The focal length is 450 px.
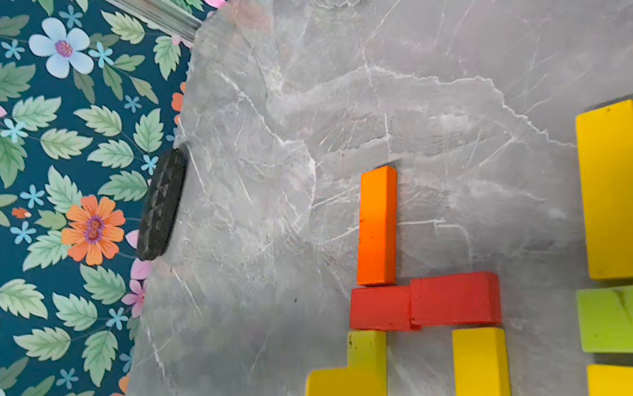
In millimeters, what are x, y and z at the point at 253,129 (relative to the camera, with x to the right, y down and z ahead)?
(-76, -80, 567)

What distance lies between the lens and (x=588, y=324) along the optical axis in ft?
0.738

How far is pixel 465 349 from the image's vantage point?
10.65 inches

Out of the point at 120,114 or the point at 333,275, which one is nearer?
the point at 333,275

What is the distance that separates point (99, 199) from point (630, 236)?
732 millimetres

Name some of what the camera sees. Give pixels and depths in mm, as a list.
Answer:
- orange bar (378, 227): 350 mm

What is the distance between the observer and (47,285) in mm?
685

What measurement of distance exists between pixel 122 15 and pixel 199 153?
0.315 metres

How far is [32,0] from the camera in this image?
2.350 feet

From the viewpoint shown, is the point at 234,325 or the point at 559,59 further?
the point at 234,325

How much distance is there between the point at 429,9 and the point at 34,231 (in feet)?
2.061

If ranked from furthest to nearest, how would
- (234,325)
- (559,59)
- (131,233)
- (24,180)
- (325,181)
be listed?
(131,233) > (24,180) > (234,325) > (325,181) > (559,59)

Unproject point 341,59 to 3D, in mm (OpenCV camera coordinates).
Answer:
(27, -131, 464)

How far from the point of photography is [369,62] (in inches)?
16.87

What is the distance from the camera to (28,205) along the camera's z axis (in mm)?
684

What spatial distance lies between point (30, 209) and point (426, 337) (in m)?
0.630

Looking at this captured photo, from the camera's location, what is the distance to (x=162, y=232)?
66.9 cm

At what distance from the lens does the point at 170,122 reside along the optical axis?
0.835 m
